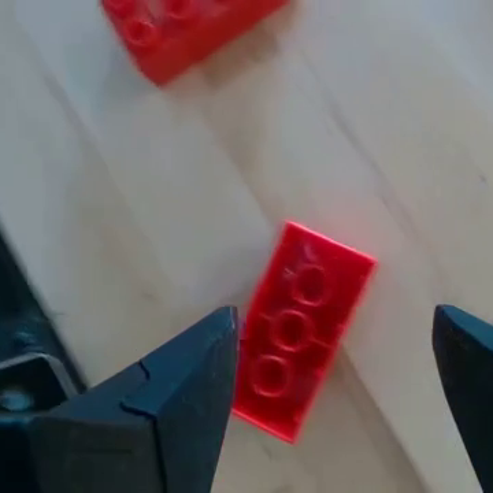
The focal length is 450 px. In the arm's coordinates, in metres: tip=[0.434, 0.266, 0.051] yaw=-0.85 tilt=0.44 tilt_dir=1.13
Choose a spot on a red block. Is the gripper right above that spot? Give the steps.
Red block: at (307, 296)
Where the gripper would land: (351, 310)
Offset right in the image ≈ -0.014 m
Offset up in the image ≈ 0.004 m
Image right, in the arm's axes = (cos(yaw), sin(yaw)) = (cos(-0.85), sin(-0.85)) = (0.660, -0.751)
Image up, in the arm's axes = (-sin(yaw), cos(yaw)) = (0.751, 0.660)
Move = offset right × image right + offset up × image up = -0.014 × (0.660, -0.751) + 0.004 × (0.751, 0.660) = (-0.006, 0.013) m
New position = tip + move = (0.434, 0.266) + (-0.006, 0.013) = (0.428, 0.279) m
Length of the move = √((-0.006)² + 0.013²) = 0.014 m
Lined up (within 0.02 m)? 0.014 < 0.02, so yes
